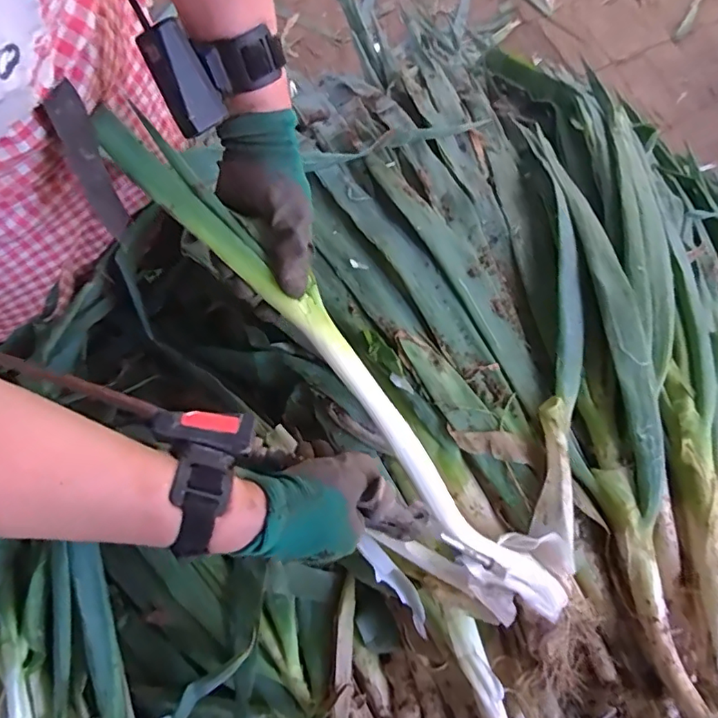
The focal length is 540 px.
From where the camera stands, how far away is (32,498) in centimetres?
28.1

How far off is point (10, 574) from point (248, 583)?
35.4 cm

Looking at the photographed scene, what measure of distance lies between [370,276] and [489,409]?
0.185 m

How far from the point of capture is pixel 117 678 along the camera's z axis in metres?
0.684

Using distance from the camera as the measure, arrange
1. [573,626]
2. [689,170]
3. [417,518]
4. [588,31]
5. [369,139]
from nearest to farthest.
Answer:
[417,518] < [573,626] < [369,139] < [689,170] < [588,31]

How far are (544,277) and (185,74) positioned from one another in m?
0.412

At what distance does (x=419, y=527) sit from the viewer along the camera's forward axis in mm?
445

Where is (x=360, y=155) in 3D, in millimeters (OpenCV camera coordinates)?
(2, -237, 625)

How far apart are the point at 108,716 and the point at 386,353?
22.96 inches

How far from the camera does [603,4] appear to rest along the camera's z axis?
159.3 centimetres

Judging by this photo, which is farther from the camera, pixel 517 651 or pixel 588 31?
pixel 588 31

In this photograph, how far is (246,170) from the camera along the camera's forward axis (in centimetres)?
42.4

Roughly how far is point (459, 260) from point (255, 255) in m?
0.238

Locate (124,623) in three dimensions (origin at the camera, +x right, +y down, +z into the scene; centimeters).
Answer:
(-30.8, 34.8, 70.5)

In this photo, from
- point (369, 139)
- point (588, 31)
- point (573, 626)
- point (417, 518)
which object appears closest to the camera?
point (417, 518)

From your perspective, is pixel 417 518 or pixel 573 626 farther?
pixel 573 626

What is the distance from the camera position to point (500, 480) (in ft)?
1.769

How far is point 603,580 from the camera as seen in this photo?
1.810 ft

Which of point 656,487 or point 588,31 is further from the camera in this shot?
point 588,31

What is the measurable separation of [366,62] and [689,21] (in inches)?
52.24

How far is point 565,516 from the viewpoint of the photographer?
0.512 meters

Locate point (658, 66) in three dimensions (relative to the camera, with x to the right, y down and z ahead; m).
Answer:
(0.847, -0.825, 1.511)

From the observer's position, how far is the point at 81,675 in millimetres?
682
